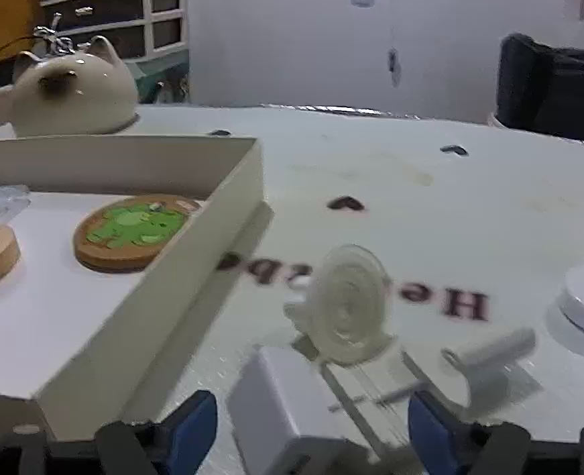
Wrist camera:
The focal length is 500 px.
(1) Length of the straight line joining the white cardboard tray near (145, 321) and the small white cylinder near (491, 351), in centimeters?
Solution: approximately 15.7 centimeters
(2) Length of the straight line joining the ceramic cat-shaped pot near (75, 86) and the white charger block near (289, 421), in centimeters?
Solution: approximately 52.7 centimeters
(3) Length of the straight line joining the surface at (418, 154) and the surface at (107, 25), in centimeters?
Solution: approximately 93.0 centimeters
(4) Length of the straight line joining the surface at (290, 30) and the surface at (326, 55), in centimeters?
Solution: approximately 11.2 centimeters
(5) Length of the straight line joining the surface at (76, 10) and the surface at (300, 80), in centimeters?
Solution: approximately 60.3 centimeters
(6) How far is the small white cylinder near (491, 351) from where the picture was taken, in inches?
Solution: approximately 8.0 inches
